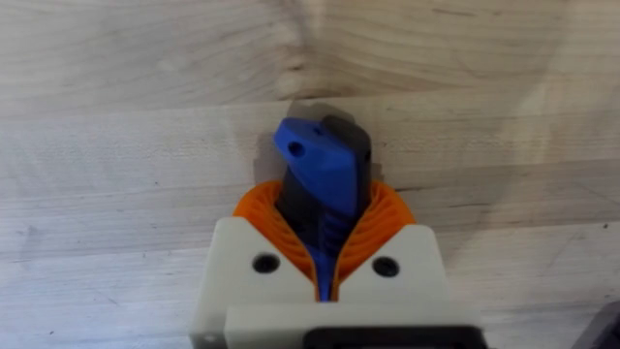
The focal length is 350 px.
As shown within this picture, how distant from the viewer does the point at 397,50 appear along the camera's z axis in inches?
6.65

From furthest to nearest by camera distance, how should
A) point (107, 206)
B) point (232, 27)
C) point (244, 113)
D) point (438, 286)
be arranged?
point (107, 206) → point (244, 113) → point (232, 27) → point (438, 286)

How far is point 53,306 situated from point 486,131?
1.008 ft

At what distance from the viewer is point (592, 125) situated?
0.625 ft

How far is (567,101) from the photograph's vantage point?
7.23 inches

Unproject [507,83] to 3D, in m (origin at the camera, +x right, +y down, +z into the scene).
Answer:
(0.097, -0.043, 0.178)

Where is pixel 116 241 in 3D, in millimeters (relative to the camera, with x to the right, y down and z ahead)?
(-124, 46, 222)

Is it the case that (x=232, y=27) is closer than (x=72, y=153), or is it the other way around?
(x=232, y=27)

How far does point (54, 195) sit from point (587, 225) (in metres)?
0.325

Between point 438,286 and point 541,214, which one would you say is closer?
point 438,286

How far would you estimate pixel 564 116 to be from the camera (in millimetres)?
188

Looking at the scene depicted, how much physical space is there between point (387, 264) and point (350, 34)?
0.341 ft

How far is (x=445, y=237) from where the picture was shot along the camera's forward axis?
0.746 ft

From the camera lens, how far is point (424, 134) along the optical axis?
0.625 feet

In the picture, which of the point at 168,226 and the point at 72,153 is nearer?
the point at 72,153

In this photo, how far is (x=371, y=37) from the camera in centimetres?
16.6

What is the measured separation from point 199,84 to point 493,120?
0.502ft

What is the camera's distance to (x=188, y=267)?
0.235m

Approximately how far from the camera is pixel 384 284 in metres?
0.128

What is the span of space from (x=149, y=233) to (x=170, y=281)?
0.142 feet

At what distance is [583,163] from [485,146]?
6.1 cm

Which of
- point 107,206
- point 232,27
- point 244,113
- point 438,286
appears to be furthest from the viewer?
point 107,206

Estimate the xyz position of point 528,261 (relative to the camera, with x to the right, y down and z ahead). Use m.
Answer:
(0.145, 0.062, 0.240)
